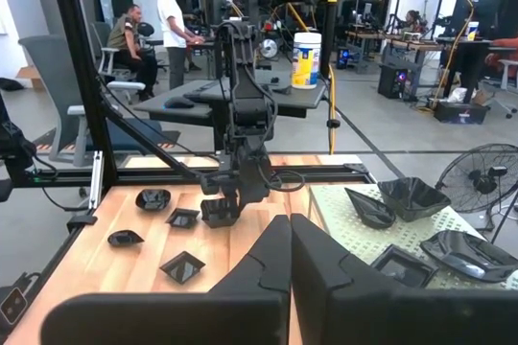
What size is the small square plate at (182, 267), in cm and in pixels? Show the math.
True span ≈ 5.7 cm
Edges: (172, 278), (192, 255)
Span in pixels = √((192 - 172)² + (278 - 255)²) = 30 px
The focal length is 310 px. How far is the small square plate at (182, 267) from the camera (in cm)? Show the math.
Distance from the camera = focal length · true span / span in pixels = 310 · 5.7 / 30 = 58.9 cm
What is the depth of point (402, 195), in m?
0.506
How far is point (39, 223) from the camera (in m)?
1.891
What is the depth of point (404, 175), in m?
2.575
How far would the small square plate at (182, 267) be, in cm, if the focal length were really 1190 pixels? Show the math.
Distance from the camera = focal length · true span / span in pixels = 1190 · 5.7 / 30 = 226.1 cm
